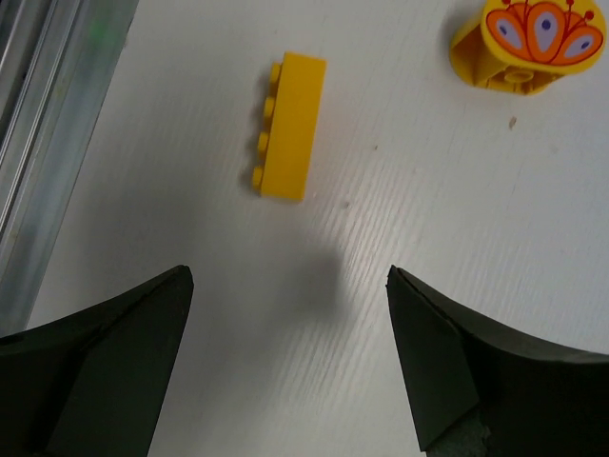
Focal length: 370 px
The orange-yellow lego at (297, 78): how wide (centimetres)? My estimate is 2.4 cm.
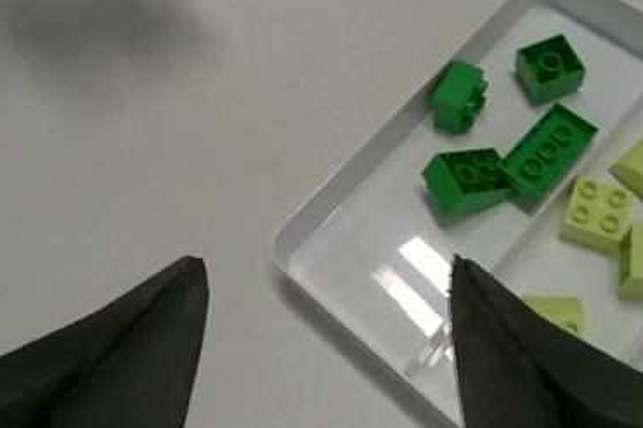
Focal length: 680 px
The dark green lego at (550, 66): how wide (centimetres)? My estimate is 3.8 cm.
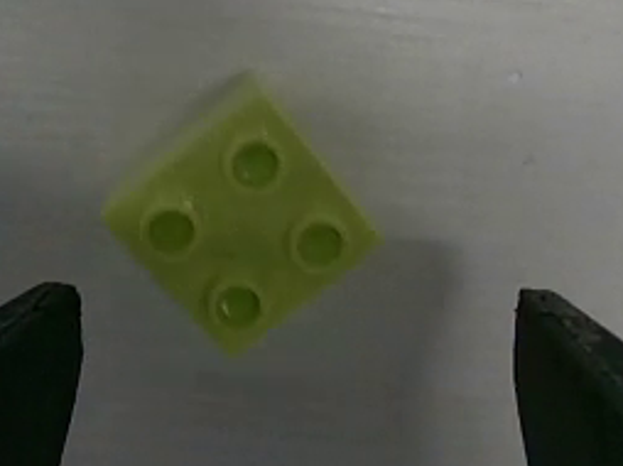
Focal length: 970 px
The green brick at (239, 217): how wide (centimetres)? My estimate is 3.1 cm.
